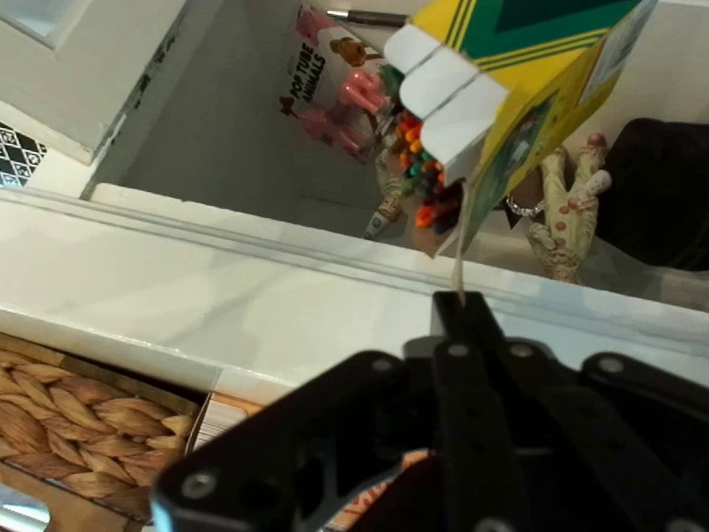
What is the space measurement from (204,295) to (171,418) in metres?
0.111

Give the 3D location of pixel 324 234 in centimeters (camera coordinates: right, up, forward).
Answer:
(-1.9, 1.9, 33.5)

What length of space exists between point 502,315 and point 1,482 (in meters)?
0.324

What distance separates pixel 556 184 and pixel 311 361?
0.426 m

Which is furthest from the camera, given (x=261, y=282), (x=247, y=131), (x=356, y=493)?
(x=247, y=131)

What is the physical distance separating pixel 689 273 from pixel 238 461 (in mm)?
771

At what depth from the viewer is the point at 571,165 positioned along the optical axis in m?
0.615

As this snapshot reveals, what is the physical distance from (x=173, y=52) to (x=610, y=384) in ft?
1.362

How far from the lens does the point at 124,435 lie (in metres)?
0.350

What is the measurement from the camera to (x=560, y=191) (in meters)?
0.584

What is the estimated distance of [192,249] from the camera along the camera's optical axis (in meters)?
0.304

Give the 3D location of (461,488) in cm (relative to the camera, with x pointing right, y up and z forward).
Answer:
(1.5, -3.1, 7.5)

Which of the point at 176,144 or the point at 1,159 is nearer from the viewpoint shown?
the point at 176,144

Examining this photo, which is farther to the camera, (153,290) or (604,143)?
(604,143)

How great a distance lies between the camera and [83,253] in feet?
1.012

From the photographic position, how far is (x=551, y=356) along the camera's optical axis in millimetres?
127

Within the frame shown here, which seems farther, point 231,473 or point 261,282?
point 261,282

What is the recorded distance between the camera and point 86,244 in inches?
12.24

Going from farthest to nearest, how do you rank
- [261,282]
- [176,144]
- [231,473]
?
[176,144] > [261,282] > [231,473]

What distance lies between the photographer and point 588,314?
280mm

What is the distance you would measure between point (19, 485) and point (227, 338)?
7.33 inches

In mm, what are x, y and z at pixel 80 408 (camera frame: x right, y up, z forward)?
(-180, -94, 355)

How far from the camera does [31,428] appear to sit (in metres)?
0.354
